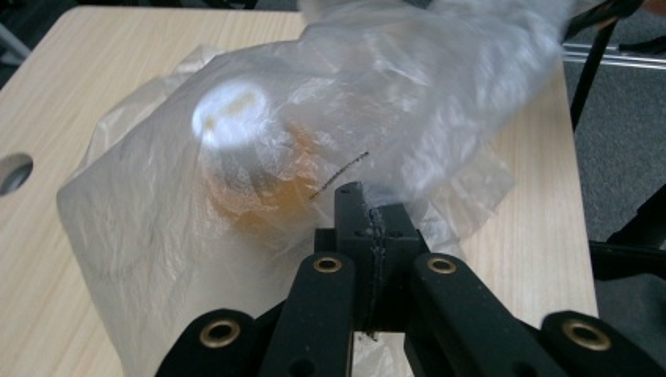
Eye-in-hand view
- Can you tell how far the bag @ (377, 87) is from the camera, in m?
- 0.141 m.
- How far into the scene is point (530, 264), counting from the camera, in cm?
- 24.4 cm.
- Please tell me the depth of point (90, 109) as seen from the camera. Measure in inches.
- 14.2 in.
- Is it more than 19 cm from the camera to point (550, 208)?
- Yes.
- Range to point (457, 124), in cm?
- 15.0 cm.
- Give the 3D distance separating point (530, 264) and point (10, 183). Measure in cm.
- 46.9 cm.
